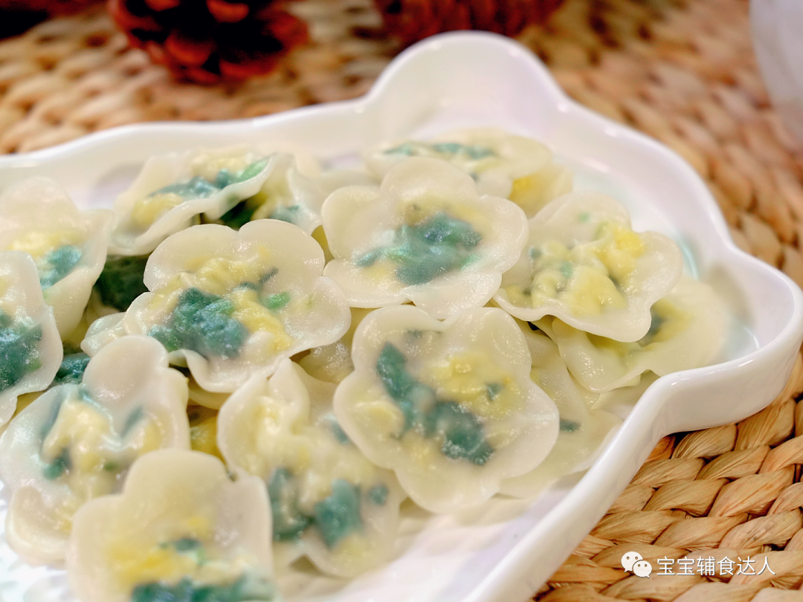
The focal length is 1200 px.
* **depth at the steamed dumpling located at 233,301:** 23.5 centimeters.
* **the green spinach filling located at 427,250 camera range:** 24.6 centimeters.
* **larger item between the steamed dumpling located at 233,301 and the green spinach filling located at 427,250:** The steamed dumpling.
